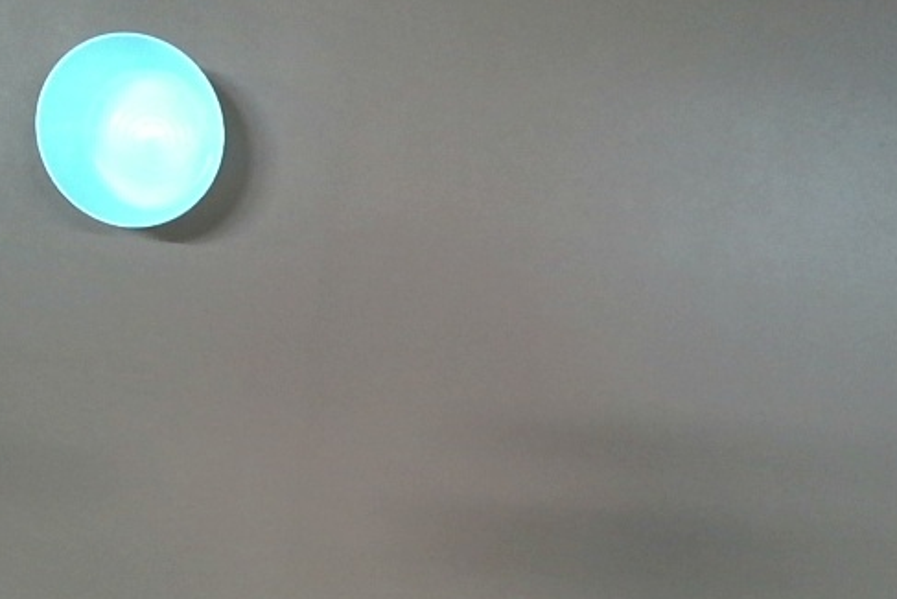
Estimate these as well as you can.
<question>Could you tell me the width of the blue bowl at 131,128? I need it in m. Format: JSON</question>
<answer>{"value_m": 0.120}</answer>
